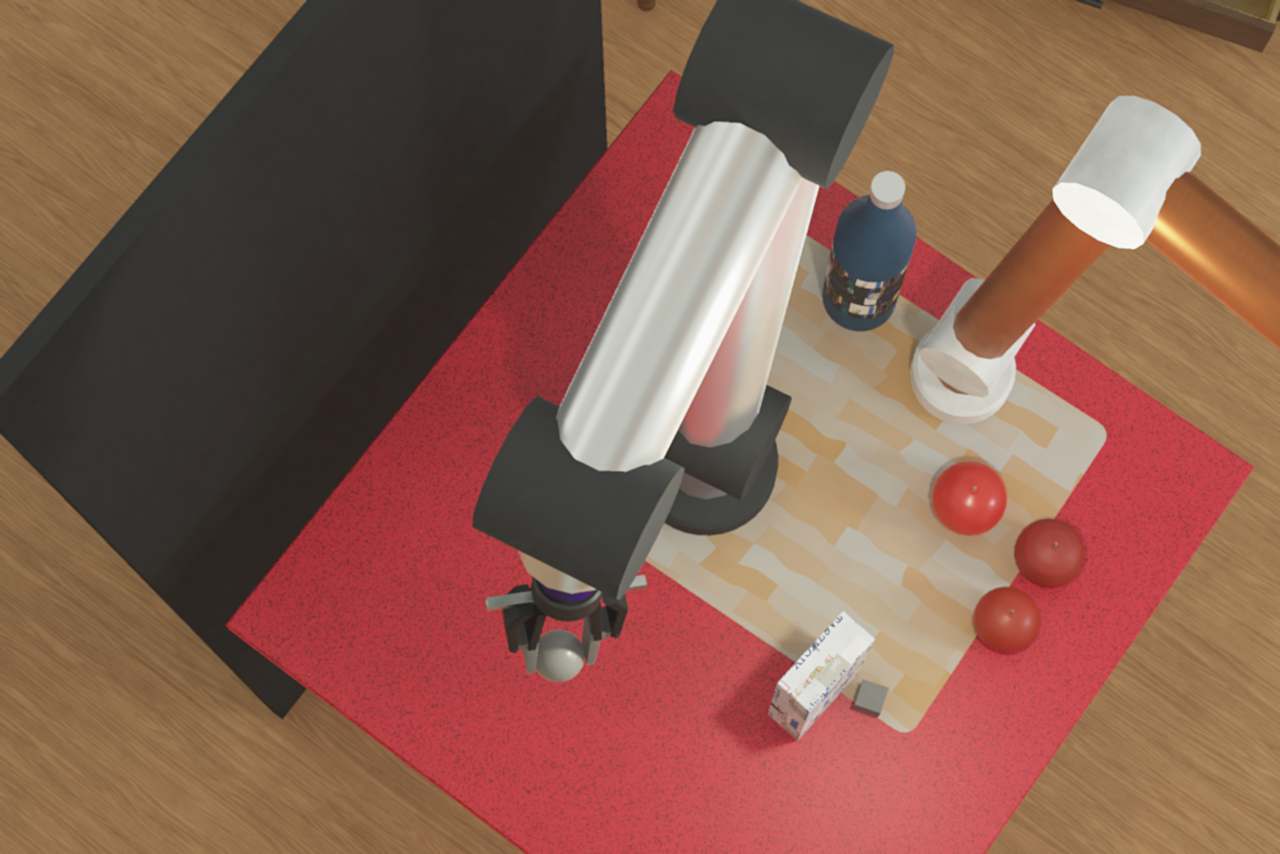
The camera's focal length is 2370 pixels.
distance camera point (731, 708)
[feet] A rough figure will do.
Approximately 8 ft.
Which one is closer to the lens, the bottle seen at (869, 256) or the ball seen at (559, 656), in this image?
The ball.
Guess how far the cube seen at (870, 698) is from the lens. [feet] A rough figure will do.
Approximately 7 ft.
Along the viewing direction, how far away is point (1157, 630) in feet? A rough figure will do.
Approximately 11 ft.
